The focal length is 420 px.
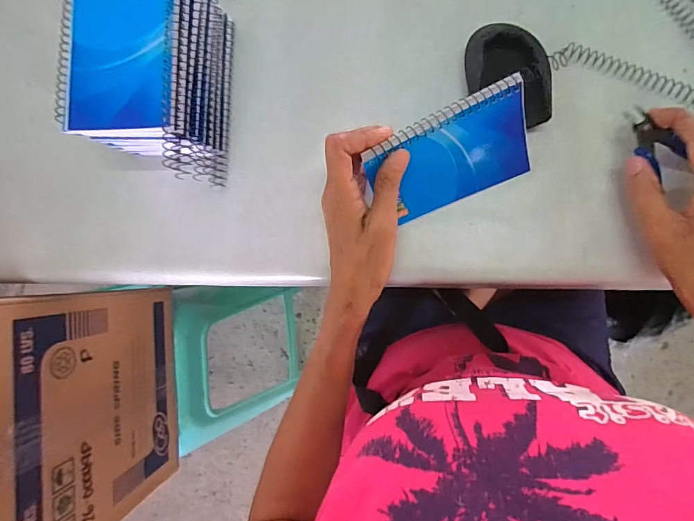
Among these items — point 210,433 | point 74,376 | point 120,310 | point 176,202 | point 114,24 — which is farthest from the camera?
point 210,433

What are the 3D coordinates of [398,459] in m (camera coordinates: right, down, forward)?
(0.029, 0.111, 0.237)

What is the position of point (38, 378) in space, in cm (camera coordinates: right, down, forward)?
(-29.2, 11.1, 41.1)

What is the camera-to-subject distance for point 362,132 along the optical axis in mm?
292

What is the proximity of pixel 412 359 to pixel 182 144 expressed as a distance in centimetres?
30.3

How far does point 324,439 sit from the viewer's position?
13.26 inches

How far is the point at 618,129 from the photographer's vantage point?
1.126 feet

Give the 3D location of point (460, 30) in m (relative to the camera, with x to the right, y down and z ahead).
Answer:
(0.100, -0.202, 0.360)

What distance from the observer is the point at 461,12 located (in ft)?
1.18

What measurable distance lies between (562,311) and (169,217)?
44.9 centimetres

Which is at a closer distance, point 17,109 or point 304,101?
point 304,101

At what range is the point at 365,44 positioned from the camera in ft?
1.23

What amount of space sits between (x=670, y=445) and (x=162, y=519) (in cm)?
128.4

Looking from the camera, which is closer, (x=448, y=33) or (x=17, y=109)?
(x=448, y=33)

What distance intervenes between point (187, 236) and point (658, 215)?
1.256 ft

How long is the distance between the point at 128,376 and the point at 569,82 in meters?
0.58

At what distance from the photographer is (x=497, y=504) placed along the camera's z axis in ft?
0.67

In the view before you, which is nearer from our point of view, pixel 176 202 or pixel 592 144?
pixel 592 144

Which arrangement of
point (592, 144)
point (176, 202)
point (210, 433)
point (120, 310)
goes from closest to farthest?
point (592, 144) < point (176, 202) < point (120, 310) < point (210, 433)

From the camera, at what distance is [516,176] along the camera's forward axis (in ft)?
1.16

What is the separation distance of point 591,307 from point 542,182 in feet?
0.80

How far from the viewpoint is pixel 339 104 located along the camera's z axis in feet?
1.24

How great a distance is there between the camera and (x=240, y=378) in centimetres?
118.6
